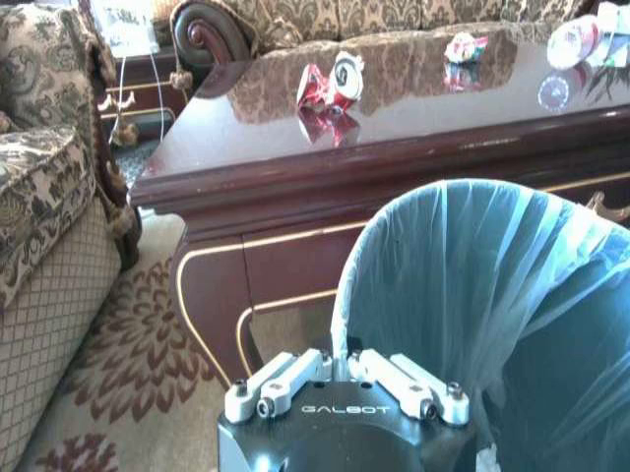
Guess how far the spot at pixel (508, 295) is from the lens. Report lengths in inches. -> Around 9.5 inches
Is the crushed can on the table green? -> No, it's red and silver.
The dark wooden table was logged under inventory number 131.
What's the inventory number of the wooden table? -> 131
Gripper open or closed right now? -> Can't tell; fingertips aren't clearly visible.
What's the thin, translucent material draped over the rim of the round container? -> A plastic trash bag liner.
What distance is the bin at (491, 296) from the camera at? Report lengths in inches. -> Around 9.6 inches
From the camera's point of view, how much farther is the spot at pixel (129, 79) than the spot at pixel (462, 446)? Report lengths in inches. -> Around 57.6 inches
